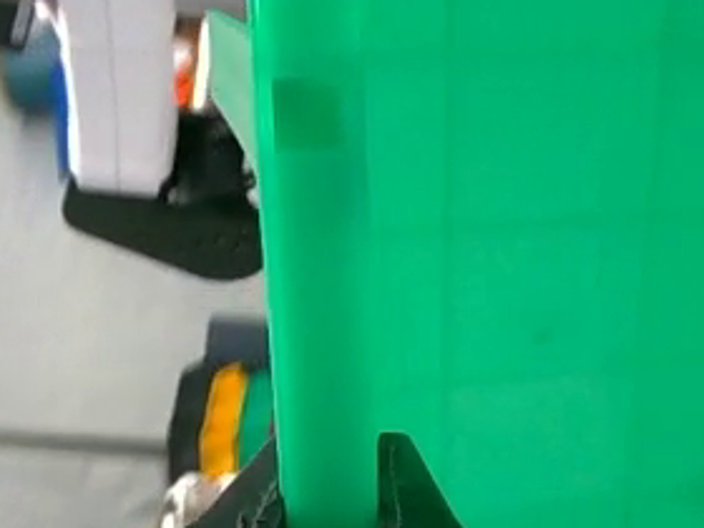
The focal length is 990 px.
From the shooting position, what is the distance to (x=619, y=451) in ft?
0.765

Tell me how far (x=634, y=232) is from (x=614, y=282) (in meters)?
0.012

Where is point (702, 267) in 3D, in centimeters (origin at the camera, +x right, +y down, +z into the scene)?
(8.2, 0.1, 22.8)

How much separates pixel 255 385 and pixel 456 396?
2234 mm

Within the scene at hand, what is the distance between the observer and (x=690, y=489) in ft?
0.780

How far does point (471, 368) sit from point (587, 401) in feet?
0.099

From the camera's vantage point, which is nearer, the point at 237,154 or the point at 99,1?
the point at 99,1

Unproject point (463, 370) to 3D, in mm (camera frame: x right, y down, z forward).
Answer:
(25, 24, 220)

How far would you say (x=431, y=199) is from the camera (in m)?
0.213

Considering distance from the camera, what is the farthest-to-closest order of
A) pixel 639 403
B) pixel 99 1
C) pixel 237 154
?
pixel 237 154, pixel 99 1, pixel 639 403

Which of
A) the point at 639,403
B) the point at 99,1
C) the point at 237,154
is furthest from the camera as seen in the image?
the point at 237,154

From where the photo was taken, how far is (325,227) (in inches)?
3.99

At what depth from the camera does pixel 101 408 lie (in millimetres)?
3045

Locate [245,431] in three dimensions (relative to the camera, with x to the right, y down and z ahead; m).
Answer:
(-0.257, 0.406, 2.381)

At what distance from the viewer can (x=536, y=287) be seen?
221mm

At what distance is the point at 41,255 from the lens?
322.0 centimetres

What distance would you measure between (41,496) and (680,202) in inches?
117.09

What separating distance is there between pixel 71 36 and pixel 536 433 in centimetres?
37.1

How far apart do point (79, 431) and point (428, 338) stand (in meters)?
2.967

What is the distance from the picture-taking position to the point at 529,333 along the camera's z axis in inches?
8.77

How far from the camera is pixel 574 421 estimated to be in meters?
0.229

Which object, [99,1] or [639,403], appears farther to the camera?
[99,1]
